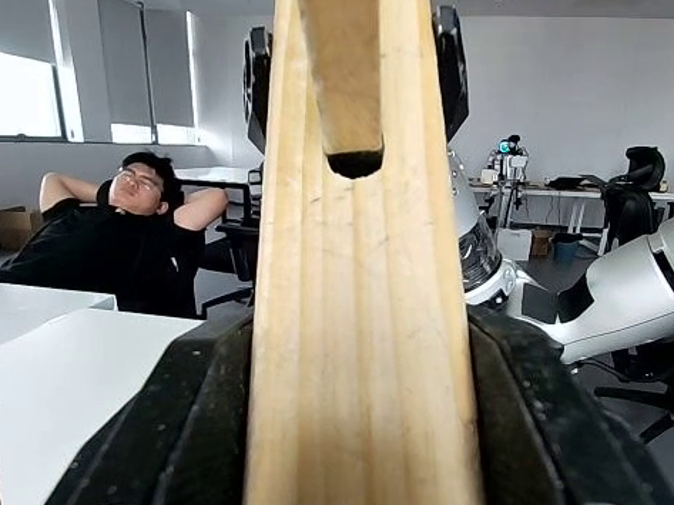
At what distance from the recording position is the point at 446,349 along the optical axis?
0.232 feet

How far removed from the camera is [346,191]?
0.275 feet

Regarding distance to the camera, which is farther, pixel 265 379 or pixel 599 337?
pixel 599 337

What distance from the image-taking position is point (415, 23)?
0.10 meters

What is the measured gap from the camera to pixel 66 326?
2.394ft

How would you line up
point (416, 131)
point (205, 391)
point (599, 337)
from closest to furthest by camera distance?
point (205, 391) < point (416, 131) < point (599, 337)

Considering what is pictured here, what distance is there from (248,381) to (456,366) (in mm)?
36

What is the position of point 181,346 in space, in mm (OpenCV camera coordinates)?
(-25, 15, 68)

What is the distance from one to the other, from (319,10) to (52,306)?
92.3 centimetres

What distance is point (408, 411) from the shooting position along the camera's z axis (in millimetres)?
67

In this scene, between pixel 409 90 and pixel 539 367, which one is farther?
pixel 409 90

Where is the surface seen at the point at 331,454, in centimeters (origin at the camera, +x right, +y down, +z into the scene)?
(-0.1, 3.2, 6.5)

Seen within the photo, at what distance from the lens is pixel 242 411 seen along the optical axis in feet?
0.23

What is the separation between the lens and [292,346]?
7.3 cm

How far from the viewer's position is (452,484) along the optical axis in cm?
6.2

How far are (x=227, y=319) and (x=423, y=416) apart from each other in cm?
3.9

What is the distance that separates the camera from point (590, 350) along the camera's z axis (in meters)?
0.32

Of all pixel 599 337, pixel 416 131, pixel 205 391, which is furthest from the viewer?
pixel 599 337

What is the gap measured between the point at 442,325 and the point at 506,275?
273mm

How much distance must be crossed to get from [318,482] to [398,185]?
5.4 centimetres

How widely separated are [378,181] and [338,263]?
0.02m

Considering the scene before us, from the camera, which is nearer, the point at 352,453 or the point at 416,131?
the point at 352,453

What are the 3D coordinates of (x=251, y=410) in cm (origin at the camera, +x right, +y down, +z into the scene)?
(-1.4, 2.6, 7.0)
